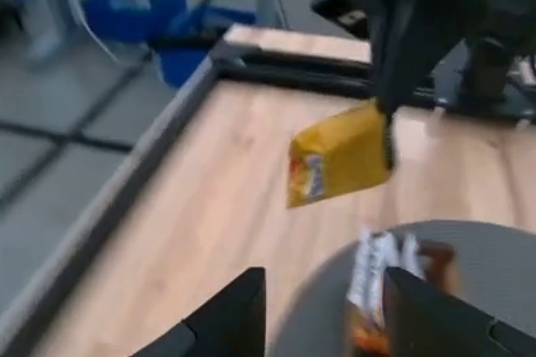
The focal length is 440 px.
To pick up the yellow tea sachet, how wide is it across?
About 60mm.

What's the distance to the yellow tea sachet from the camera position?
About 251mm.

